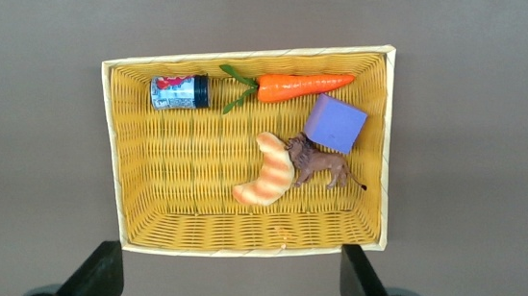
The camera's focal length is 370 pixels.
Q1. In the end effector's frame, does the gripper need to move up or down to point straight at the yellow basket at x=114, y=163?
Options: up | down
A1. down

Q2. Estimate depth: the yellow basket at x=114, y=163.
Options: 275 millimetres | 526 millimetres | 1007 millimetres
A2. 526 millimetres

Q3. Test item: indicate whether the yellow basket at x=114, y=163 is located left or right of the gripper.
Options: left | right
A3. left

